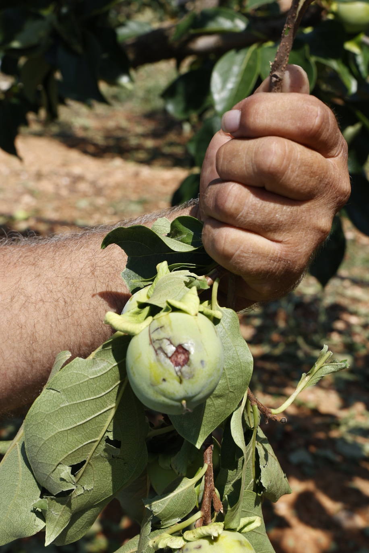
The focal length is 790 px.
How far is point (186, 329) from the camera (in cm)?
33.8
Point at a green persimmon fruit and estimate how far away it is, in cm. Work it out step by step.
Position in the image: (175, 362)
Edges: (147, 406), (204, 316)
Apparent size = √((204 - 147)² + (406 - 316)²) = 107 px
Actual size ≈ 4.5 cm
Distance from the camera = focal length × actual size / apparent size = 790 × 4.5 / 107 = 33.2 cm
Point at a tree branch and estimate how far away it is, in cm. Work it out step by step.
Position in the image: (206, 44)
Edges: (127, 53), (321, 19)
Apparent size = √((321 - 127)² + (53 - 19)²) = 197 px
Actual size ≈ 20.4 cm
Distance from the camera = focal length × actual size / apparent size = 790 × 20.4 / 197 = 81.8 cm
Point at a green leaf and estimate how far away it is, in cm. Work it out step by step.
Position in the image: (86, 432)
Edges: (49, 542), (110, 339)
Apparent size = √((110 - 49)² + (542 - 339)²) = 212 px
Actual size ≈ 10.2 cm
Distance from the camera = focal length × actual size / apparent size = 790 × 10.2 / 212 = 38.0 cm
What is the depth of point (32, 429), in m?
0.38
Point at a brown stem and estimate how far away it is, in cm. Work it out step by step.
Position in the image: (208, 486)
Edges: (206, 525), (210, 434)
Apparent size = √((210 - 206)² + (525 - 434)²) = 91 px
Actual size ≈ 4.4 cm
Distance from the camera = focal length × actual size / apparent size = 790 × 4.4 / 91 = 38.2 cm
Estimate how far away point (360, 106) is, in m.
0.74
